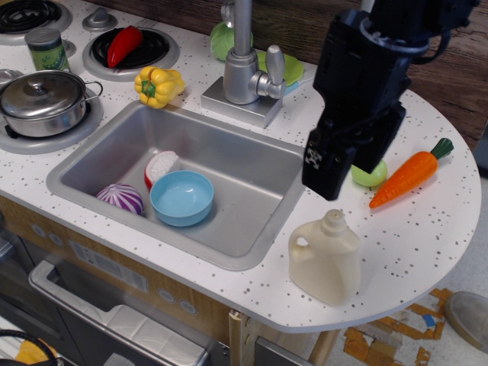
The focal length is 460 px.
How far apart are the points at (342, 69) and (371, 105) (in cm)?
2.8
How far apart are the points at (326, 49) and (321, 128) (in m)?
0.054
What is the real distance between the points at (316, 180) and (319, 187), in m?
0.005
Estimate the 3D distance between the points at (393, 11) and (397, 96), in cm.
6.7
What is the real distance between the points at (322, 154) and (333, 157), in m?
0.011
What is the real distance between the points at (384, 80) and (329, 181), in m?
0.074
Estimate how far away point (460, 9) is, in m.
0.246
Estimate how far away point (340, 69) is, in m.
0.281
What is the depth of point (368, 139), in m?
0.337
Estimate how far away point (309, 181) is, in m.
0.316
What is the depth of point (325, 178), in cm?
30.5
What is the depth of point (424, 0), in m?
0.233
